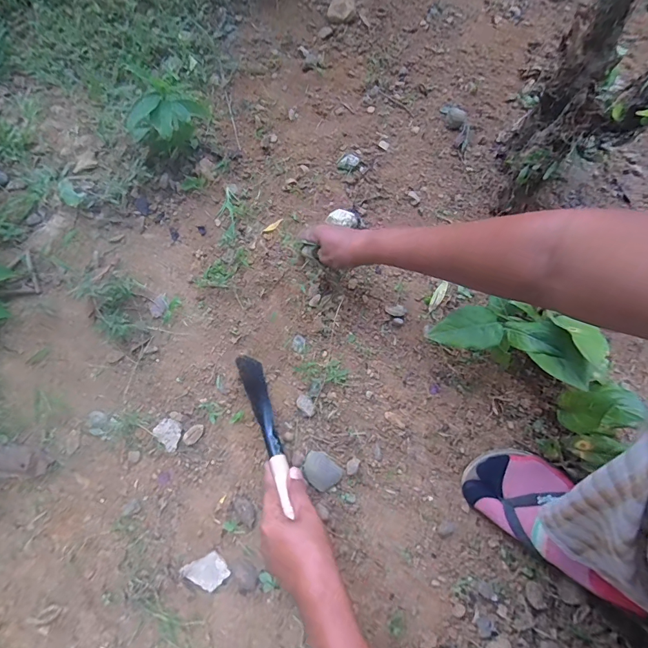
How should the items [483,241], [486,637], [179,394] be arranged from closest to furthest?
[483,241]
[486,637]
[179,394]

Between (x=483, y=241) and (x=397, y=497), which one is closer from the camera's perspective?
(x=483, y=241)

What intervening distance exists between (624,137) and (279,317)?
0.50 m

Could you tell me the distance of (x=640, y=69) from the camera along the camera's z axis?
77.3 centimetres

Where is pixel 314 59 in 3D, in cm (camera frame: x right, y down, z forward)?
(-1.9, -52.7, 78.1)

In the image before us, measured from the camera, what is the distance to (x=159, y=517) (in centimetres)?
55.1

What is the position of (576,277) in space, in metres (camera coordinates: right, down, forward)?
(0.187, -0.035, 0.289)

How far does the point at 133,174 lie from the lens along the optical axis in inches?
27.54

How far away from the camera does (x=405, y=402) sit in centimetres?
57.4

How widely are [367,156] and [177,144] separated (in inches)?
12.82

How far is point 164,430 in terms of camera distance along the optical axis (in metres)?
0.57

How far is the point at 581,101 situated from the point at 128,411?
28.42 inches

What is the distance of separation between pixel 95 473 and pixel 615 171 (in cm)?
94.6

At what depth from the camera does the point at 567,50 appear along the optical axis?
51.9 centimetres

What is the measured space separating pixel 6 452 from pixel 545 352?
75.4cm

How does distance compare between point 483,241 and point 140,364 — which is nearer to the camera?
point 483,241

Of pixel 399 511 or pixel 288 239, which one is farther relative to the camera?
pixel 288 239

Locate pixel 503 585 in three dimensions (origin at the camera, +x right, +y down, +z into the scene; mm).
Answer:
(229, 334, 501)

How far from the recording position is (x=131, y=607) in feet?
1.69

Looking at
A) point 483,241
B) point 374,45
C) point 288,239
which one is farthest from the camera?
point 374,45

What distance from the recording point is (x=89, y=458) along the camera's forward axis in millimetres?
577

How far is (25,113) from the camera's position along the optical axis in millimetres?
771

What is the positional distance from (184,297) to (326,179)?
0.32 m
